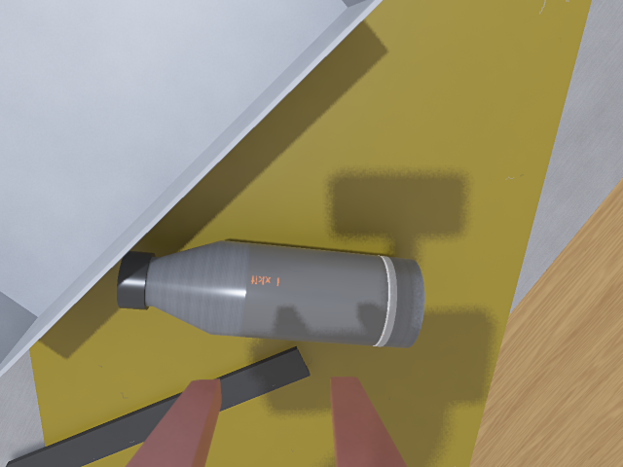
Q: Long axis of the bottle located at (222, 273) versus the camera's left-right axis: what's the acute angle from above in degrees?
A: about 9 deg
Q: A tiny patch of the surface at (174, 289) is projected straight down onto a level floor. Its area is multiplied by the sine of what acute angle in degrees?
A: about 62 deg
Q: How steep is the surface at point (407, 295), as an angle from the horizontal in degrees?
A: about 37 deg
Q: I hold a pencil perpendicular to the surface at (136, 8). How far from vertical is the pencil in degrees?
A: about 0 deg
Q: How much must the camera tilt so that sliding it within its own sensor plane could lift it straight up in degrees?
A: about 67 deg
